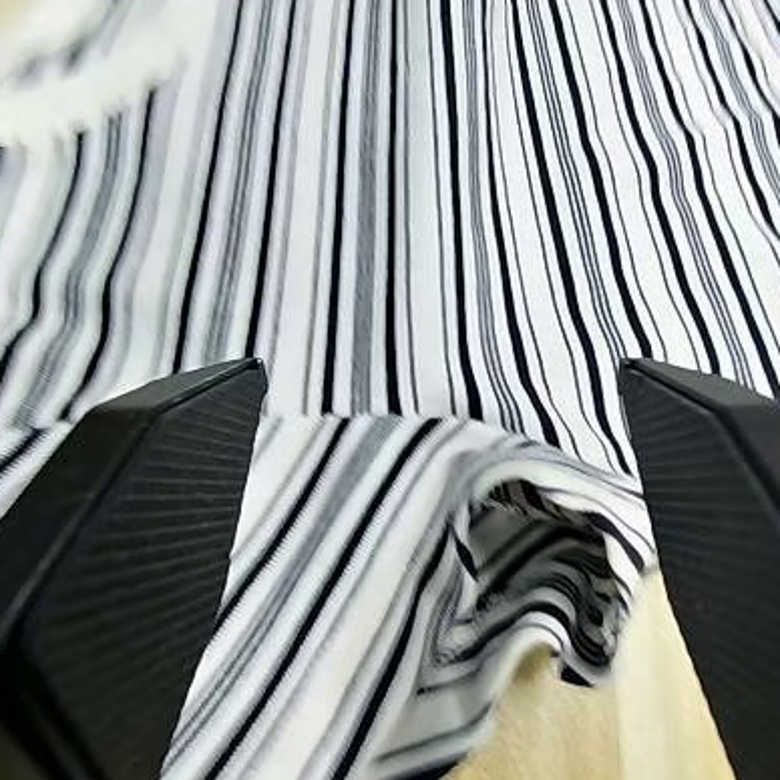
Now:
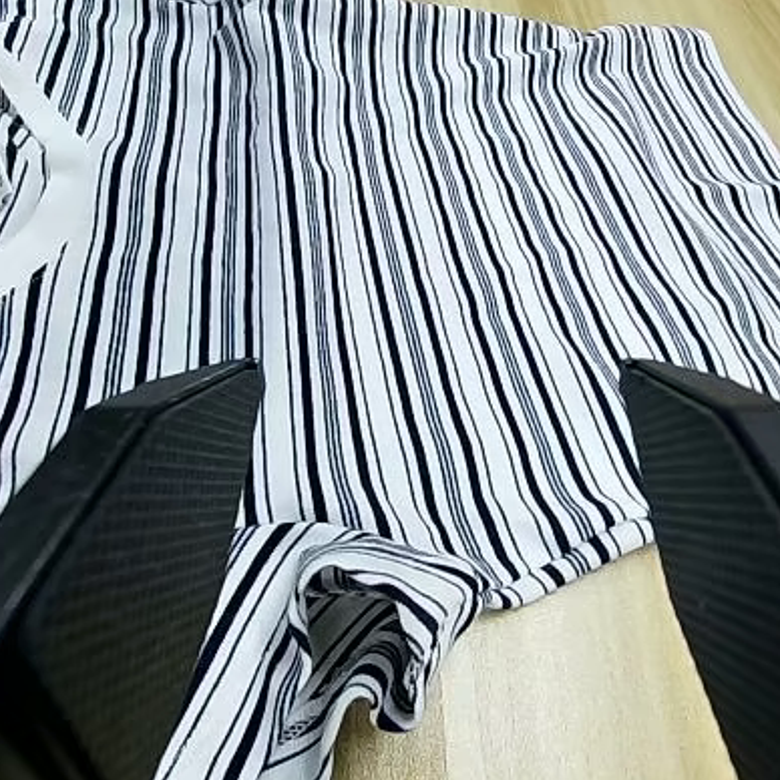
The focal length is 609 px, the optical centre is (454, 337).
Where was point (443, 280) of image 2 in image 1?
[616, 142]
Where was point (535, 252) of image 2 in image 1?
[733, 117]
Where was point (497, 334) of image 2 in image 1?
[682, 214]
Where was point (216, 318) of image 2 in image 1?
[354, 168]
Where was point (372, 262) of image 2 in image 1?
[530, 114]
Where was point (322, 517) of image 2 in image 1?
[477, 415]
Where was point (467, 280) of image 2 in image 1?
[646, 144]
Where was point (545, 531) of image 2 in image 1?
hidden
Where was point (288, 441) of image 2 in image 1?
[438, 322]
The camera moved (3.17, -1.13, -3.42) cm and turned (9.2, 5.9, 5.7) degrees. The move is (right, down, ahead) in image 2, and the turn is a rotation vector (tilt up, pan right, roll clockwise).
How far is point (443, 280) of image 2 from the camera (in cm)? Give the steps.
Match in image 1: (616, 142)
Lens distortion: small
Without the rotation = (616, 142) rotated by (-9.2, -5.9, -5.7) degrees = (531, 237)
Parallax in x = 531 - 443 = 88 px
Pixels from centre = 531 - 454 = 77 px
Depth = (focal length × move right - pixels from centre × move ahead) / parallax = (609 × 3.17 - 77 × (-3.42)) / 88 = (1930.53 - (-263.34)) / 88 = 2193.87 / 88 = 24.9 cm
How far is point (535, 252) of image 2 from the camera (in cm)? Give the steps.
Match in image 1: (733, 117)
Lens distortion: small
Without the rotation = (733, 117) rotated by (-9.2, -5.9, -5.7) degrees = (633, 207)
Parallax in x = 633 - 535 = 98 px
Pixels from centre = 633 - 454 = 179 px
Depth = (focal length × move right - pixels from centre × move ahead) / parallax = (609 × 3.17 - 179 × (-3.42)) / 98 = (1930.53 - (-612.18)) / 98 = 2542.71 / 98 = 25.9 cm
